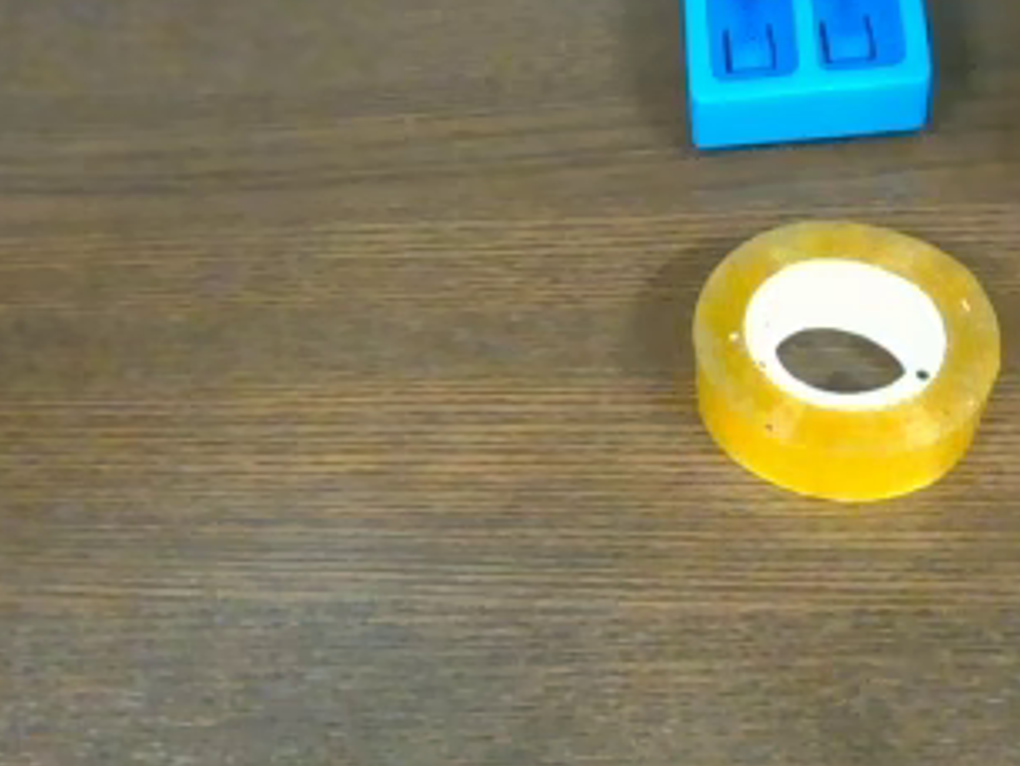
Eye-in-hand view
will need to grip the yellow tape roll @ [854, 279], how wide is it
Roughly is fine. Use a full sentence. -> The width across the yellow tape roll @ [854, 279] works out to 0.06 meters.
